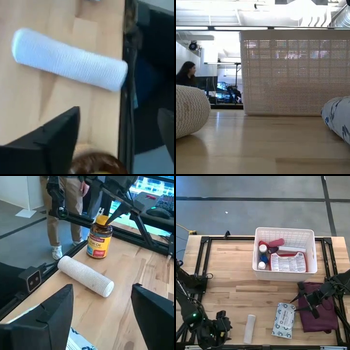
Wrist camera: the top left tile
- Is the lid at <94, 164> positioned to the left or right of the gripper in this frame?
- Left
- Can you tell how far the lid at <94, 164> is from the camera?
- Approximately 6.0 inches
